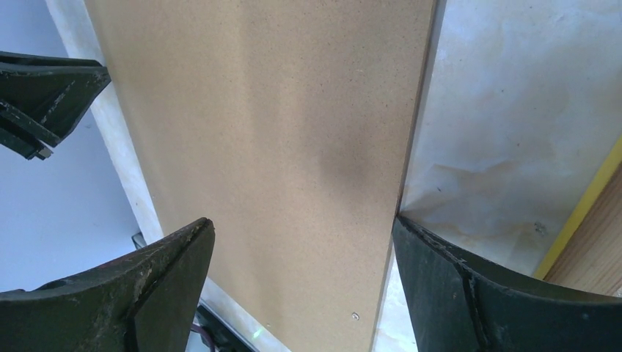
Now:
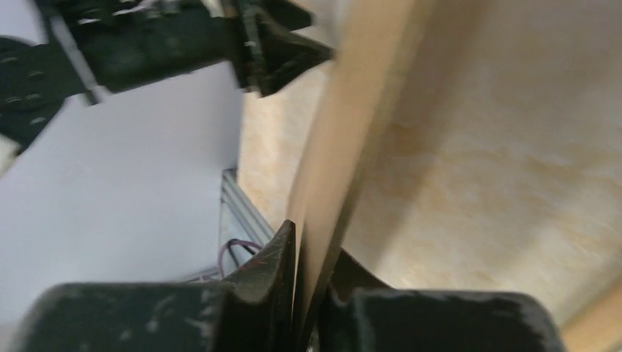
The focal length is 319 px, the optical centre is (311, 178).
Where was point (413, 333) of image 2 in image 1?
on the gripper
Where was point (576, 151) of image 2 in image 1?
[407, 197]
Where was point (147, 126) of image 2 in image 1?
[7, 231]
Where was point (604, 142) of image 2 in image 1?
[428, 186]
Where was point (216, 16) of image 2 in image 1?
out of view
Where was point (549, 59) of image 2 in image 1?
[340, 92]
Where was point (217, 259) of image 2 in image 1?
hidden
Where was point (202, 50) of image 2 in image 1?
moved
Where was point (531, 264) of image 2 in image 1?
hidden
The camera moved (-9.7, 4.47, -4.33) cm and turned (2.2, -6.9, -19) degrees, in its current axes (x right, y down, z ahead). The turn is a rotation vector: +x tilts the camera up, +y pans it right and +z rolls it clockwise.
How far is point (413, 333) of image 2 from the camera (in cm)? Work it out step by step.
Same point in image 1: it moves with the camera, so can't triangulate
Depth by eye ≈ 3.1 cm
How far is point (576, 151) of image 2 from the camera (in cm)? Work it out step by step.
Same point in image 1: (407, 197)
Lens distortion: small
Without the rotation = (407, 197) rotated by (-2.2, 6.9, 19) degrees = (436, 248)
Disparity in x = 436 − 576 = -140 px
Pixels from centre = 436 − 311 = 125 px
Depth = (focal length × move right − pixels from centre × move ahead) ÷ disparity = (319 × (-9.7) − 125 × (-4.33)) ÷ (-140) = (-3094.3 − (-541.25)) ÷ (-140) = -2553.05 ÷ (-140) = 18.2 cm
